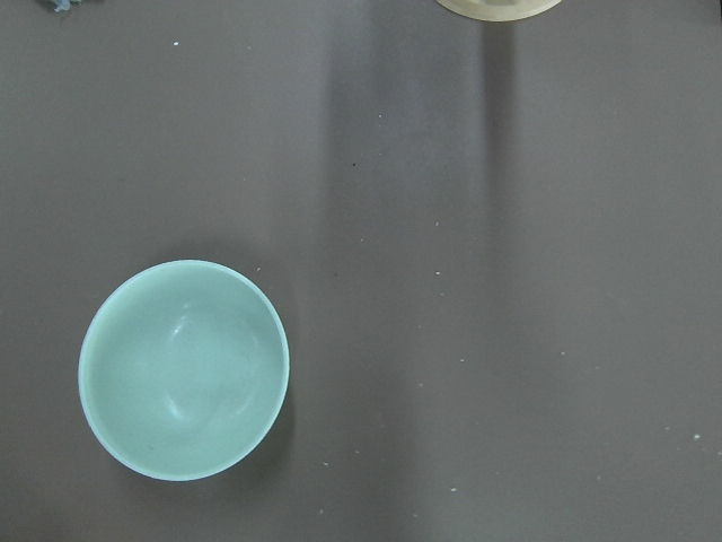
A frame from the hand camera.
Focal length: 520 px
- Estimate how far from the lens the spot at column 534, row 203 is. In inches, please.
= 15.2
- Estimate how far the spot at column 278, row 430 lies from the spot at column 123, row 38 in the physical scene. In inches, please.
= 13.5
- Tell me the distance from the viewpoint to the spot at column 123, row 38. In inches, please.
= 17.1
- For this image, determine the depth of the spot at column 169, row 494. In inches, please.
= 14.5
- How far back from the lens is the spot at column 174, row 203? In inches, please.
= 16.0
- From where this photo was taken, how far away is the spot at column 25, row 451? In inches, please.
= 15.0
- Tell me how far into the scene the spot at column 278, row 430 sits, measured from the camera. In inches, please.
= 14.6
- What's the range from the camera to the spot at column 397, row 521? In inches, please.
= 13.9
